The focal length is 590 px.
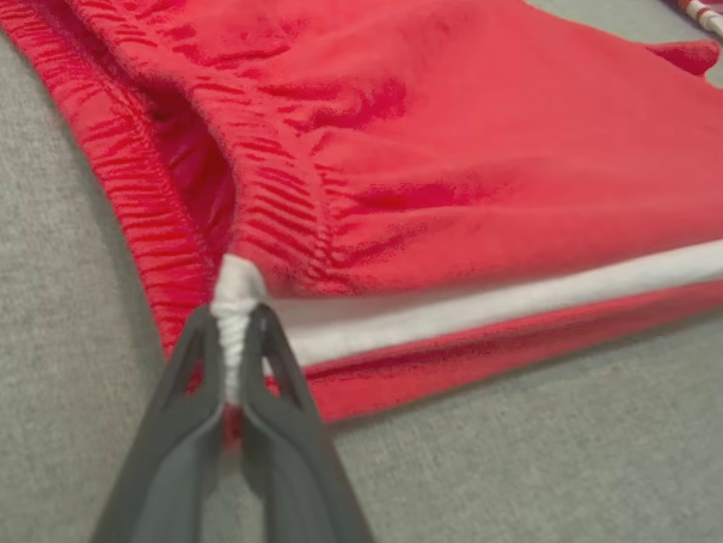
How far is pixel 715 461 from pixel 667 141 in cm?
13.4

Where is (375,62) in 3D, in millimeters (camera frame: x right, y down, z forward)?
(4, -68, 197)

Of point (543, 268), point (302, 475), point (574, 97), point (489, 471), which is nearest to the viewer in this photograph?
point (302, 475)

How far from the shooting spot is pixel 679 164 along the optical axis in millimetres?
254

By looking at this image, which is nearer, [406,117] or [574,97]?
[406,117]

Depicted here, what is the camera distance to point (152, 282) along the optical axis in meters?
0.122

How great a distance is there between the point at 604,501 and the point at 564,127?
138 millimetres

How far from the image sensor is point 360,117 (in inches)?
7.37

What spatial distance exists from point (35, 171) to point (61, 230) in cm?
1.9

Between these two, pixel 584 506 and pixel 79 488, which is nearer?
pixel 79 488

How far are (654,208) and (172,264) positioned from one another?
156 mm

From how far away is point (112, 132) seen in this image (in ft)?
0.464

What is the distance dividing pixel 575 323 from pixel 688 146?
0.130 m

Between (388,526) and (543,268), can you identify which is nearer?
(388,526)

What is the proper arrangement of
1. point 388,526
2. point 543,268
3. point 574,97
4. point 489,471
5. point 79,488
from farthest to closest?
point 574,97 > point 543,268 > point 489,471 > point 388,526 > point 79,488

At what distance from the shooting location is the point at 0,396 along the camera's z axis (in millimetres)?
100

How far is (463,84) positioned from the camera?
0.755 feet

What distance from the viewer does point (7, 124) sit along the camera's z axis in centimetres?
13.5

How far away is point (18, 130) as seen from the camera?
0.444ft

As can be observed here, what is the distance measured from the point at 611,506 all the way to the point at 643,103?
0.188m

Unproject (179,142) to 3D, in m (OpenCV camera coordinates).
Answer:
(-0.046, -0.034, 0.145)

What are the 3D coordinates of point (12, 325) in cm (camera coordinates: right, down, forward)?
(-7.2, 1.1, 10.8)

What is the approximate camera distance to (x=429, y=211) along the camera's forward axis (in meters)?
0.160
